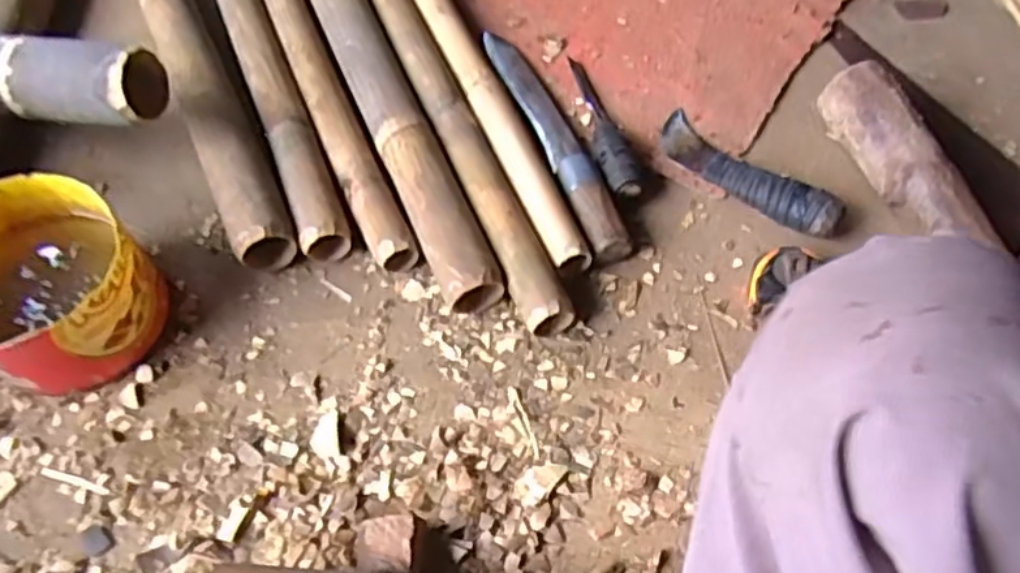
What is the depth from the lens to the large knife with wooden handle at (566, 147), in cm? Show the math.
Edge pixels: (492, 32), (616, 261)
Real span across the view ≈ 26.5 cm
Span in pixels = √((616 − 492)² + (261 − 32)²) = 260 px
Focal length ≈ 780 px
Depth = focal length × real span ÷ span in pixels = 780 × 26.5 ÷ 260 = 79.5 cm
